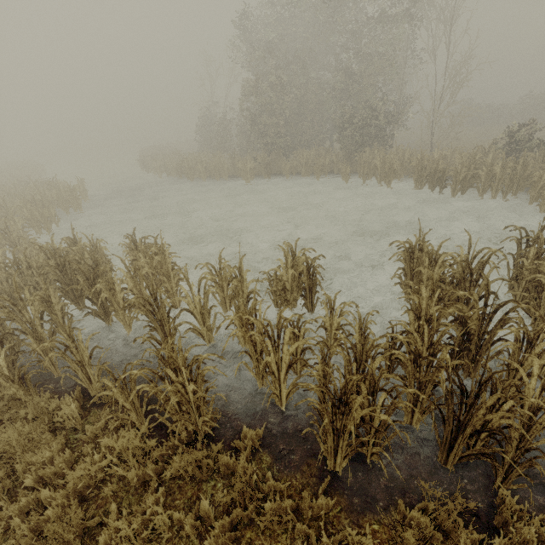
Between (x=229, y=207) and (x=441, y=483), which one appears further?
(x=229, y=207)

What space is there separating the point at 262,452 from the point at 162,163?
27.0 metres

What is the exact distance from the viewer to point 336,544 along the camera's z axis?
3055 mm

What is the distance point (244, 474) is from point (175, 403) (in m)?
1.32

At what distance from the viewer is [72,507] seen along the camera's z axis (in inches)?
131

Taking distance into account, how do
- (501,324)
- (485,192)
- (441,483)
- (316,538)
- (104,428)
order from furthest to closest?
(485,192), (104,428), (501,324), (441,483), (316,538)

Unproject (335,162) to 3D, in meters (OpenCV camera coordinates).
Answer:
(4.58, -7.96, 19.67)

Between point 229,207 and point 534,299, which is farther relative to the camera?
point 229,207

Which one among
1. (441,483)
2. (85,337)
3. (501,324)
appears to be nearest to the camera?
(441,483)

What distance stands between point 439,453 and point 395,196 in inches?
520

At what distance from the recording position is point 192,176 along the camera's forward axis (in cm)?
2267

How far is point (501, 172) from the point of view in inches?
464

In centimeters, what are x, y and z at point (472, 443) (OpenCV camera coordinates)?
(261, 223, 356)

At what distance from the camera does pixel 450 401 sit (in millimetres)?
3219

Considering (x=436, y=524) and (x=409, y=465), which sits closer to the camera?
(x=436, y=524)

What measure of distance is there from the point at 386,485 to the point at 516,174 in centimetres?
1426

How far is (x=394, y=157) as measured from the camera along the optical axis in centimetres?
1547

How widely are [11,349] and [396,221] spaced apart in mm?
12547

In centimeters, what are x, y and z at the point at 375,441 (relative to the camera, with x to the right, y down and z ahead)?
(135, 223, 360)

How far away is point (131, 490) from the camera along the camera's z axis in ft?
12.1

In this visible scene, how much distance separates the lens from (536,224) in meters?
9.85
